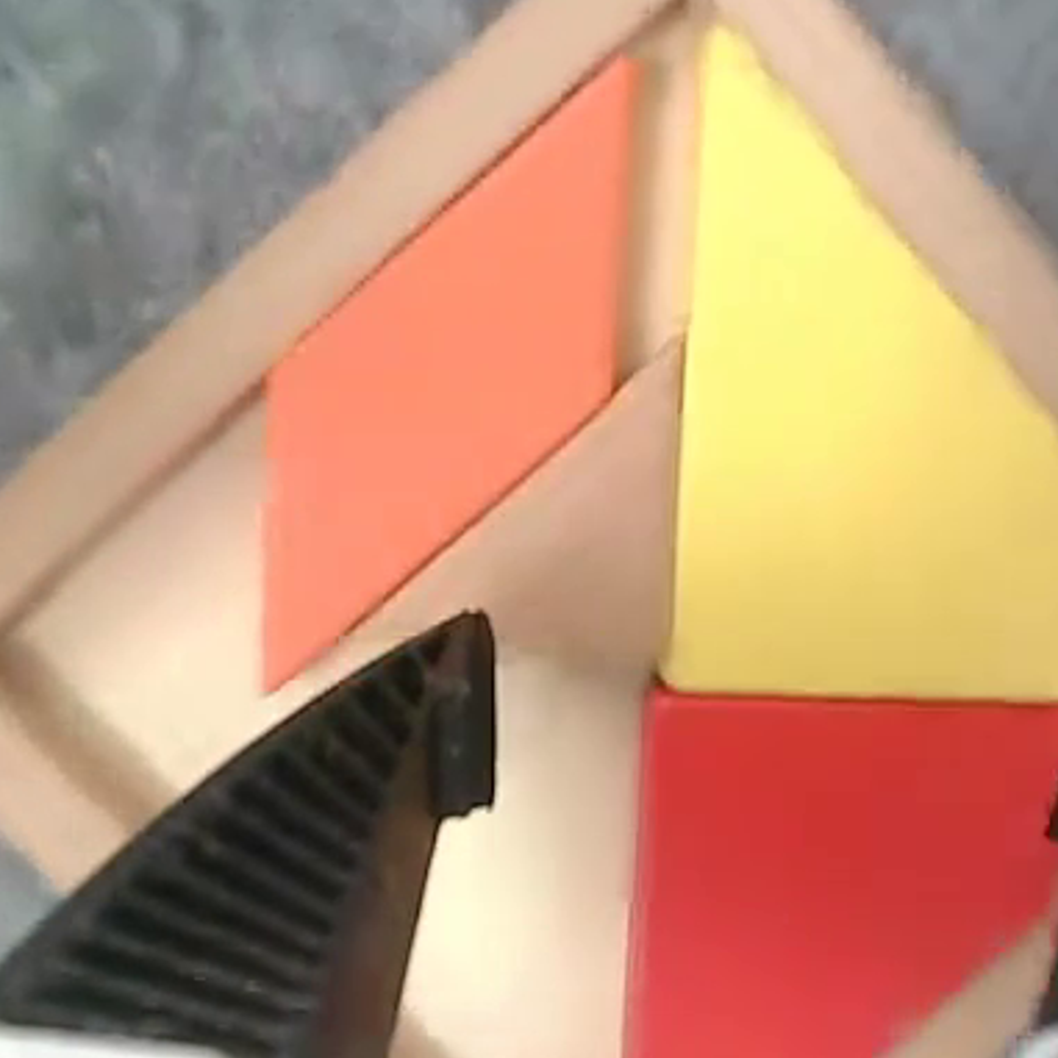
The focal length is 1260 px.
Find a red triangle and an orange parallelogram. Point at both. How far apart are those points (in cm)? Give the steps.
Red triangle: pixel (840, 906), depth ≈ 13.9 cm
Orange parallelogram: pixel (437, 406), depth ≈ 13.5 cm
Offset across the image ≈ 7.0 cm
Depth offset = 13.9 − 13.5 = 0.4 cm
Total distance = √(offset across the image² + depth offset²) = √(7.0² + 0.4²) = 7.0 cm
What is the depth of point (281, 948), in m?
0.084
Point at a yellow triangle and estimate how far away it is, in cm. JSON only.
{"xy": [867, 462], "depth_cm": 13.5}
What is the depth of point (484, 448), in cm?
13.5
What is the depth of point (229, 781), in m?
0.096
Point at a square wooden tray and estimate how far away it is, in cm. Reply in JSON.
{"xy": [176, 462], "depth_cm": 13.7}
